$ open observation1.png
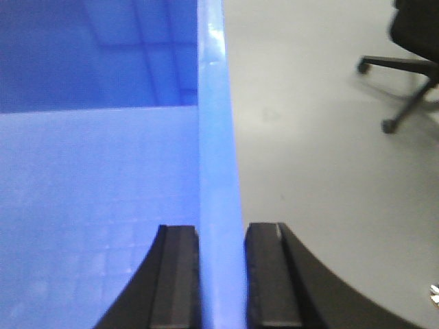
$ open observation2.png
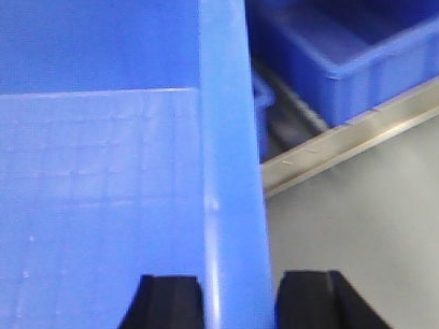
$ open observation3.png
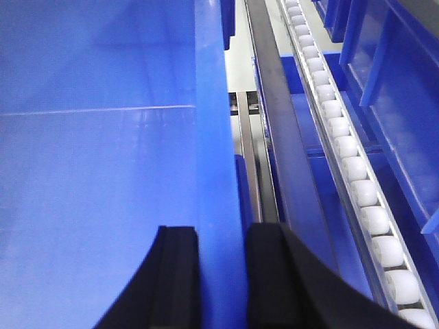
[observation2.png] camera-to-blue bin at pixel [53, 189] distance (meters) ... 0.31
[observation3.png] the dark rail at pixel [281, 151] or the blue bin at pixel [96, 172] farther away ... dark rail
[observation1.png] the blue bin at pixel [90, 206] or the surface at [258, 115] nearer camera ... blue bin at pixel [90, 206]
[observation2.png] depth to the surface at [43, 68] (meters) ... 0.28
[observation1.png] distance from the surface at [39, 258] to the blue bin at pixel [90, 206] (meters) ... 0.05
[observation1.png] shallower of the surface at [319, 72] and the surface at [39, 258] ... surface at [39, 258]
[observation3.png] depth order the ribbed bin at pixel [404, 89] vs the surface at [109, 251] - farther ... ribbed bin at pixel [404, 89]
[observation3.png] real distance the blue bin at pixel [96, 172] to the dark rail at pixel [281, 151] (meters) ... 0.20
